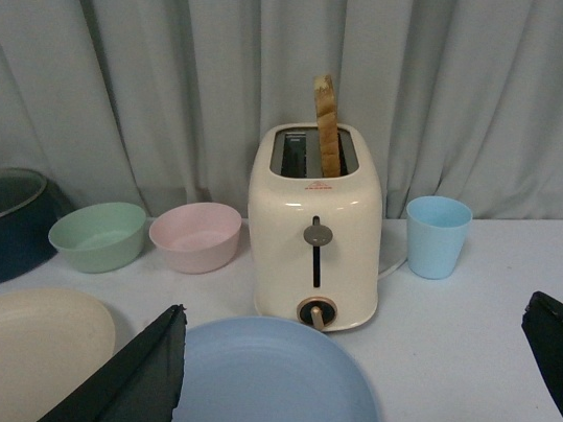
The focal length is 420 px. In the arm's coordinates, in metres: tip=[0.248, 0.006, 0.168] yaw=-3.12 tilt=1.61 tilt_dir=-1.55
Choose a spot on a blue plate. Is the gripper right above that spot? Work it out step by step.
Blue plate: at (267, 391)
Where the gripper would land: below the picture
Error right in the picture ≈ -0.045 m
Error up in the picture ≈ 0.176 m
Picture right, in the arm's axes = (cos(yaw), sin(yaw)) = (cos(-3.12), sin(-3.12)) = (-1.000, -0.022)
Picture up, in the arm's axes = (-sin(yaw), cos(yaw)) = (0.022, -1.000)
Move = error right × picture right + error up × picture up = -0.045 × (-1.000, -0.022) + 0.176 × (0.022, -1.000) = (0.049, -0.175) m
Target = tip + move = (0.248, 0.006) + (0.049, -0.175) = (0.297, -0.169) m
Length of the move = √(0.049² + (-0.175)²) = 0.182 m
Lined up (within 0.02 m)? 0.182 ≥ 0.02, so no
